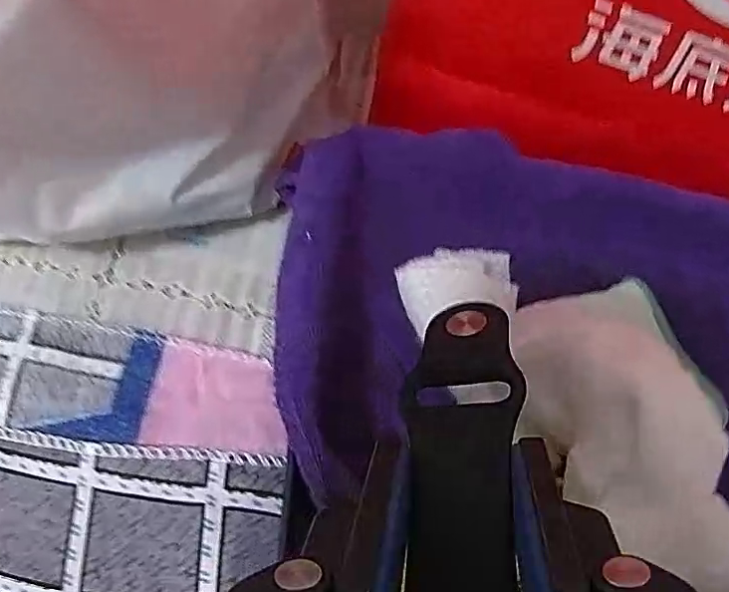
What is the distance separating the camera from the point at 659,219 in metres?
0.23

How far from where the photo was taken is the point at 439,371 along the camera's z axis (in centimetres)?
13.6

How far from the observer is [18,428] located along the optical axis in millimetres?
176

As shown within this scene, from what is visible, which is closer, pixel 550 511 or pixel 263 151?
pixel 550 511

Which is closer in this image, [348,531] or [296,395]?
[348,531]

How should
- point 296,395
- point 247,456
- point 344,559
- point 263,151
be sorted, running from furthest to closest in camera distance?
point 263,151, point 247,456, point 296,395, point 344,559

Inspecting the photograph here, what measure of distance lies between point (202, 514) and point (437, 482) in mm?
91

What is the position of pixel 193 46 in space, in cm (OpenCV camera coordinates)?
(-5.0, -6.9, 15.8)

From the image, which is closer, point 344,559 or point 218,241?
point 344,559

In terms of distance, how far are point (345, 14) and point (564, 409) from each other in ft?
0.60

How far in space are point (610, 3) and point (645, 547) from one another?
0.558 feet

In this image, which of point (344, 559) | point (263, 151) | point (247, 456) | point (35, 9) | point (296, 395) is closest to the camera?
point (344, 559)

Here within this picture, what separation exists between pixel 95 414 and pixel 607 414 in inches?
6.05

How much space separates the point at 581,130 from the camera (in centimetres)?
22.8

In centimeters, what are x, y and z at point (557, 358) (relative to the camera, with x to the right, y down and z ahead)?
(4.6, 1.5, 14.1)

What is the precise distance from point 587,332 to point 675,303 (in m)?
0.12

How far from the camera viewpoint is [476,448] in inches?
4.69

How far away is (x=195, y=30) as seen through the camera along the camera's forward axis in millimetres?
154

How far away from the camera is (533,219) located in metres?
0.23

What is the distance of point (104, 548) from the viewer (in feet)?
0.53

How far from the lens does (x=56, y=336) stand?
19.4cm

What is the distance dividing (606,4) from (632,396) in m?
0.13

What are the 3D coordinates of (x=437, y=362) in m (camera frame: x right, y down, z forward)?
(0.016, 0.015, 0.137)
